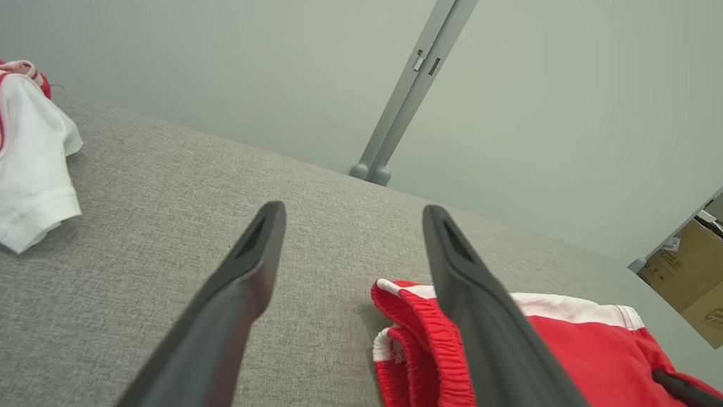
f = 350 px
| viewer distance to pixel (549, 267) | 0.434 metres |
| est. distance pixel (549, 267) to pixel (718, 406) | 0.187 metres |
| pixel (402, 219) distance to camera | 0.371 metres |
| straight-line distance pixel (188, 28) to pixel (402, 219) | 0.473 metres |
